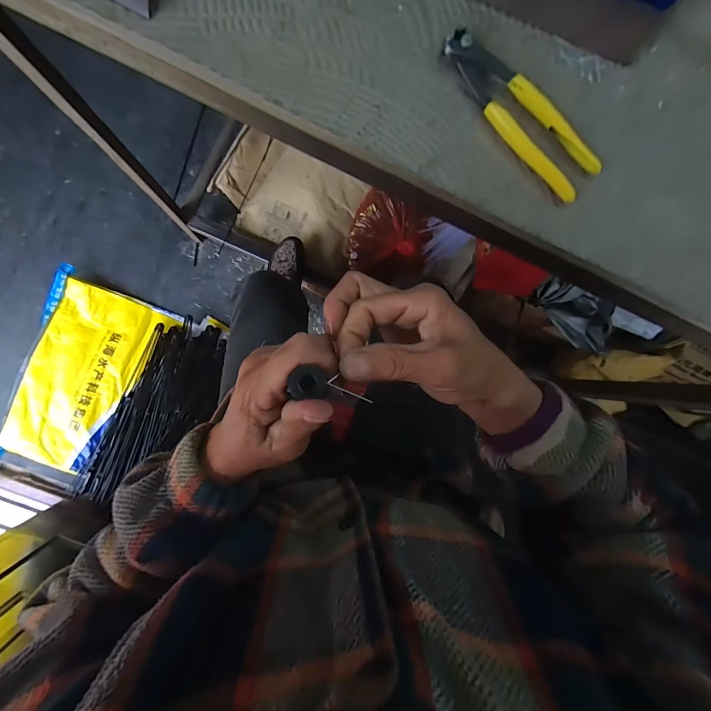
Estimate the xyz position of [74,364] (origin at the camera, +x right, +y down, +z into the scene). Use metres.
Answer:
(-0.805, 0.026, 0.990)

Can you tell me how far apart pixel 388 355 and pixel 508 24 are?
33.7 centimetres

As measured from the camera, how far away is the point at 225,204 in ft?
3.50

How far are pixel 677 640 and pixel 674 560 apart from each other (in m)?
0.05

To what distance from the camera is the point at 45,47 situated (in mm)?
812

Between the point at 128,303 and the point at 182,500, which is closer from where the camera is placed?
the point at 182,500

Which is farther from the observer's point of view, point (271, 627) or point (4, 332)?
point (4, 332)

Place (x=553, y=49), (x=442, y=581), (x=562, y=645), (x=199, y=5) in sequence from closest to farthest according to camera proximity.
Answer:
(x=562, y=645) < (x=442, y=581) < (x=199, y=5) < (x=553, y=49)

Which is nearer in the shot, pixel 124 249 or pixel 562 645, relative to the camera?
pixel 562 645

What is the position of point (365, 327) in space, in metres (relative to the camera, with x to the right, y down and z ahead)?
(0.006, -0.016, 0.192)

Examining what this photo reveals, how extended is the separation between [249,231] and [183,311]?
0.31 meters

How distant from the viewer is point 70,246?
40.28 inches

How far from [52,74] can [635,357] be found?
1.27 metres

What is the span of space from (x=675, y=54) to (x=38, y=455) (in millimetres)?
1494

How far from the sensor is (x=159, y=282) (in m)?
1.03

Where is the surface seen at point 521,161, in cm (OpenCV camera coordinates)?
(14.3, -16.7, 29.8)

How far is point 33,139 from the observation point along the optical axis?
3.297ft

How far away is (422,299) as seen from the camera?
0.633 feet

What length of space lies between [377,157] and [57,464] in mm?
1227

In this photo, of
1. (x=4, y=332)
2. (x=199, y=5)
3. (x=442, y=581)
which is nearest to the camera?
(x=442, y=581)

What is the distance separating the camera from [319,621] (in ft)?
0.60

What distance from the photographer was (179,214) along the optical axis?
2.890ft

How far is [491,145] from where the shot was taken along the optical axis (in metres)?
0.29
